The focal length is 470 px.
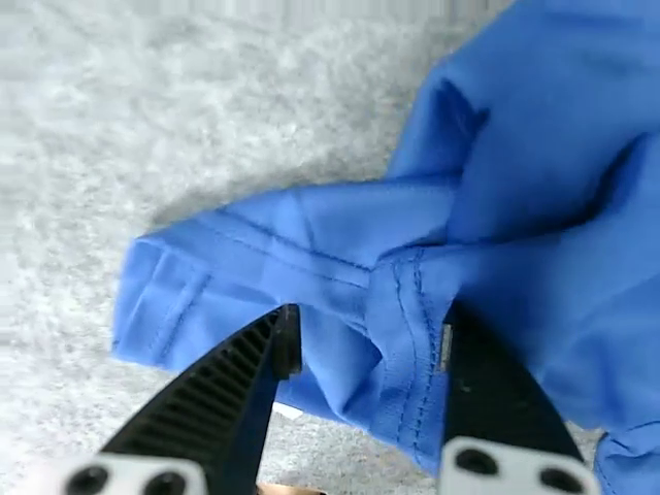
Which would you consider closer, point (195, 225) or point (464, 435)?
point (464, 435)

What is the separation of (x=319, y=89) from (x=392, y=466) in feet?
0.616

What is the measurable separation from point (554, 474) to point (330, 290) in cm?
7.6

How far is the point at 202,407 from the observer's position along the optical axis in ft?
0.297

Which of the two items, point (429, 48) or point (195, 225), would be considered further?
point (195, 225)

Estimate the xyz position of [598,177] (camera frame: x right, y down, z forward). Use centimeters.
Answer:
(6.9, -1.6, 11.6)

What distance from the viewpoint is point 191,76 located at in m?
0.115

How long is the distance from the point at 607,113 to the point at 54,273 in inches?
6.48

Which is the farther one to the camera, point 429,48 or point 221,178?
point 221,178

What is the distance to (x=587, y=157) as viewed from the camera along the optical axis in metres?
0.113

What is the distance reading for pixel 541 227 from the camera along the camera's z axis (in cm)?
12.2

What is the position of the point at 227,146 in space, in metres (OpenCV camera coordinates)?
(-0.024, -0.026, 0.126)

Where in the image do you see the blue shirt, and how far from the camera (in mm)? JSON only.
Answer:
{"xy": [536, 186], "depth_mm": 117}

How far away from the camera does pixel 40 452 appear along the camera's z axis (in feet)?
0.741

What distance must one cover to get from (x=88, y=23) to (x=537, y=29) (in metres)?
0.100

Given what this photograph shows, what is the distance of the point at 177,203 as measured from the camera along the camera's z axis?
0.137m

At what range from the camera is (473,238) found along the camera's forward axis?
12.3cm

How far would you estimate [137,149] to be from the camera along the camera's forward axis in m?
0.127
